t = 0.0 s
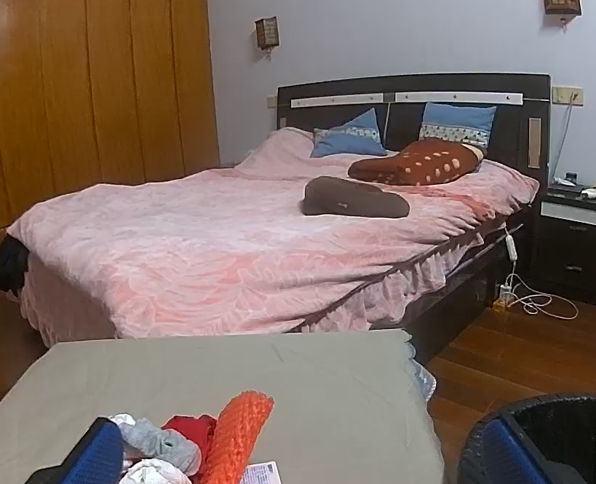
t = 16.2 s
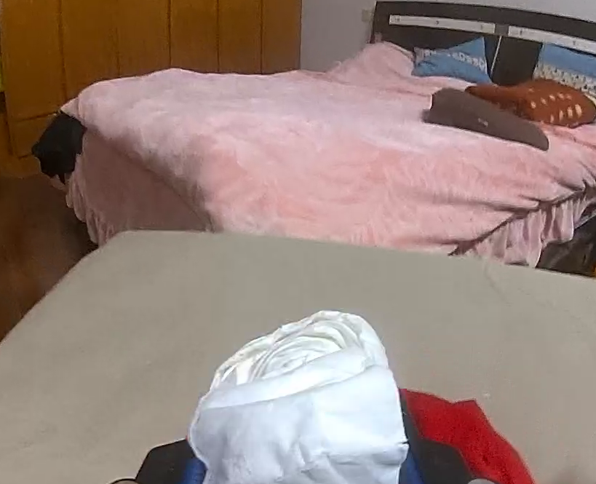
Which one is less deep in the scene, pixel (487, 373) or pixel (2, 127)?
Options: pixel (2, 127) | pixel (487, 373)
pixel (487, 373)

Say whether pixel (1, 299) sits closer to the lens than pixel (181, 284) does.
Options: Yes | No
No

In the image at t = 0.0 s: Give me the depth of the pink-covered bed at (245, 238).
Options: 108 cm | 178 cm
108 cm

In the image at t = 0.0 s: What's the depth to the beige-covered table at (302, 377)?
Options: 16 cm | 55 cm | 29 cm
55 cm

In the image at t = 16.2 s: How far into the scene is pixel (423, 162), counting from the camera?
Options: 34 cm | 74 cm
74 cm

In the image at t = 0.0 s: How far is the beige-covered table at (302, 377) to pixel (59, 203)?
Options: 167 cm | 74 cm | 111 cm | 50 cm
167 cm

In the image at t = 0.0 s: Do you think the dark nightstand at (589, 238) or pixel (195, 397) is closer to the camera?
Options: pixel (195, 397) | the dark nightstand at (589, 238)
pixel (195, 397)

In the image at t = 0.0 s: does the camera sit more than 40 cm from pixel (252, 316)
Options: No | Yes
Yes

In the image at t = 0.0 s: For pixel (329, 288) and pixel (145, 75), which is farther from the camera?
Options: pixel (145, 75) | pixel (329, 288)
pixel (145, 75)

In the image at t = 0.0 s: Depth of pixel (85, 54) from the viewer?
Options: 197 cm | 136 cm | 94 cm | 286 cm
286 cm

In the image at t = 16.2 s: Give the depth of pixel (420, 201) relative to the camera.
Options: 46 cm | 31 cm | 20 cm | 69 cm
69 cm

